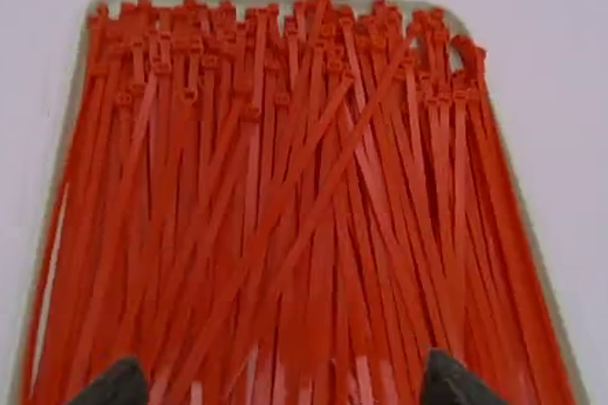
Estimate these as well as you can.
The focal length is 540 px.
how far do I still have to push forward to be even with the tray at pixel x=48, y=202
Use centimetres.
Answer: The axial distance from the jaws to the tray at pixel x=48, y=202 is 17.1 cm.
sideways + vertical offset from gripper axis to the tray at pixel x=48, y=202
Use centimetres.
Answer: In the tool frame, pointing the fingers straight at the tray at pixel x=48, y=202 calls for a shift of 11.9 cm left and 5.4 cm down.
